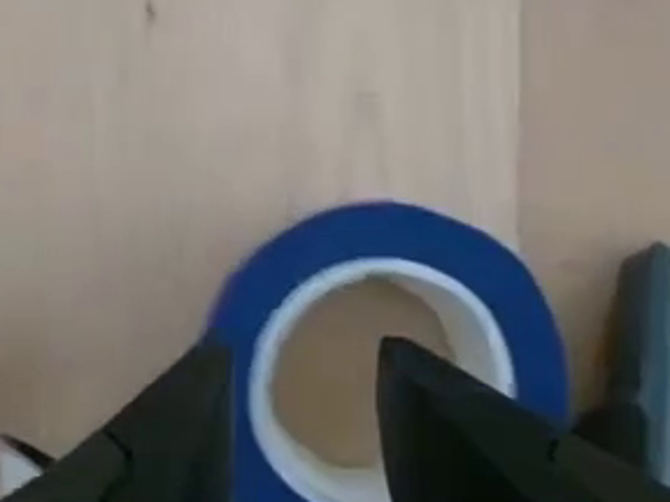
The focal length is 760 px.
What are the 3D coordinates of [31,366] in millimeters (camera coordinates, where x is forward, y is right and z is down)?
(137, -58, 22)

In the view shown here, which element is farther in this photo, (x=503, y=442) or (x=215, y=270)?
(x=215, y=270)

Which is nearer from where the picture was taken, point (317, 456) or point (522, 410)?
point (522, 410)

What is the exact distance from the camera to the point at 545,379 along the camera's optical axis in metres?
0.131

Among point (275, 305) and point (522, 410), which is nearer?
point (522, 410)

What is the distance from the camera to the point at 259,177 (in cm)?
14.6

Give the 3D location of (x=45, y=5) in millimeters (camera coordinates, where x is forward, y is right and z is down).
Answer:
(140, -56, -47)

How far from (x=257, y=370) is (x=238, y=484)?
1.8 centimetres

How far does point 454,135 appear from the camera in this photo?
6.01 inches

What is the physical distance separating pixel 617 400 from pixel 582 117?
0.183ft

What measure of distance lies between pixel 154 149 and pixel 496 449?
0.304 ft

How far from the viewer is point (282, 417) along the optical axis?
14.3cm

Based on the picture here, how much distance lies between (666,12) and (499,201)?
52 millimetres

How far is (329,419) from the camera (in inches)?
5.71

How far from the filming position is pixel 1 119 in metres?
0.138

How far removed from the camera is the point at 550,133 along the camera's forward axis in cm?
15.6

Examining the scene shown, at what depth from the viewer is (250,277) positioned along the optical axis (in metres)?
0.118

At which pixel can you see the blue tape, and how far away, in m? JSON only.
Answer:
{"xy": [531, 347], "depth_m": 0.131}
